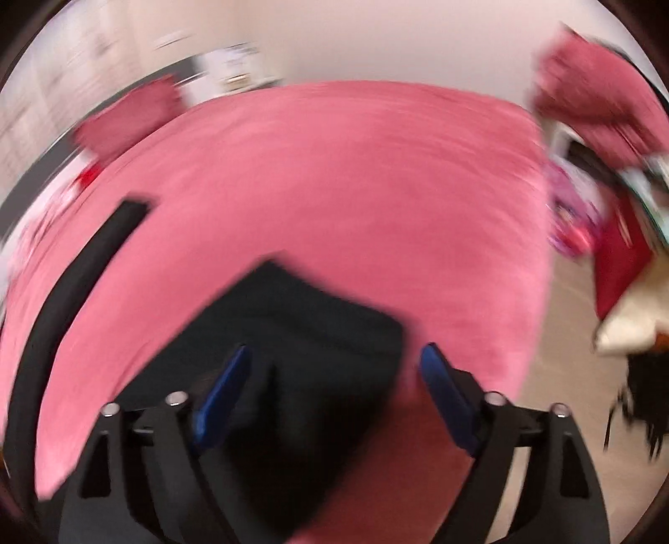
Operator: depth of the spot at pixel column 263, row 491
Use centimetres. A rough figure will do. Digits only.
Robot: 10
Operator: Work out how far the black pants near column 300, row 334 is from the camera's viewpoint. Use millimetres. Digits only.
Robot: 161
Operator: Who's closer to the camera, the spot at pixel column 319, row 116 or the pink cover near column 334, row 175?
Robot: pink cover near column 334, row 175
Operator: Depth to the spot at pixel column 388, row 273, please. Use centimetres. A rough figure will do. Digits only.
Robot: 19
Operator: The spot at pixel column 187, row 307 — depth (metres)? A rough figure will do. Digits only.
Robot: 0.20
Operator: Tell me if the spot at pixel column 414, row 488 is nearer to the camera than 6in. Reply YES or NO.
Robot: YES
